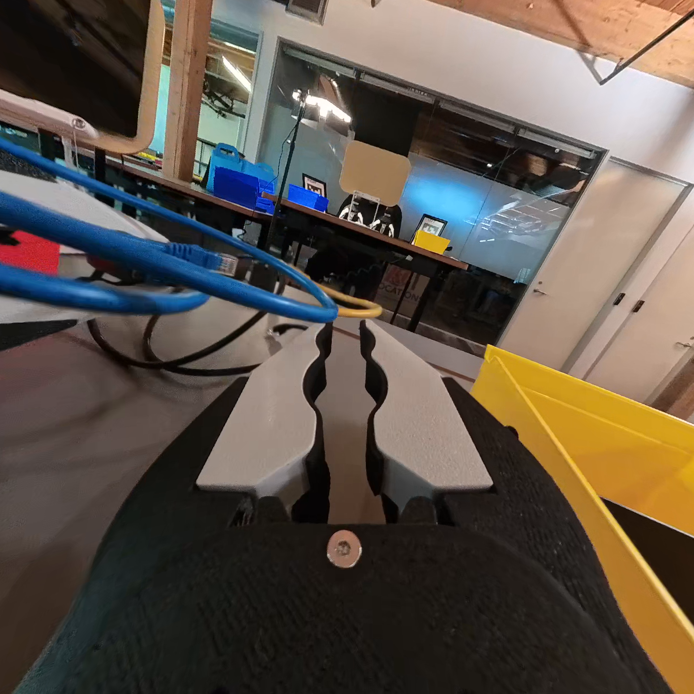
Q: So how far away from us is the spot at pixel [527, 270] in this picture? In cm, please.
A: The camera is separated from the spot at pixel [527, 270] by 362.3 cm.
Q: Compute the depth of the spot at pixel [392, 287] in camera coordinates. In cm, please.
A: In camera coordinates, the spot at pixel [392, 287] has a depth of 398.3 cm.
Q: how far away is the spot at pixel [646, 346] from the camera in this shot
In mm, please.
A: Relative to the camera, the spot at pixel [646, 346] sits at a depth of 3660 mm.
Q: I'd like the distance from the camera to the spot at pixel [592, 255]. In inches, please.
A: The camera sees the spot at pixel [592, 255] at a depth of 135.5 in.
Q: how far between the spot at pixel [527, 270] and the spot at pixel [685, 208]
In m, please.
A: The real-world distance between the spot at pixel [527, 270] and the spot at pixel [685, 208] is approximately 1.542 m.
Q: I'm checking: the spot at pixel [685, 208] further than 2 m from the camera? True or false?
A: True.
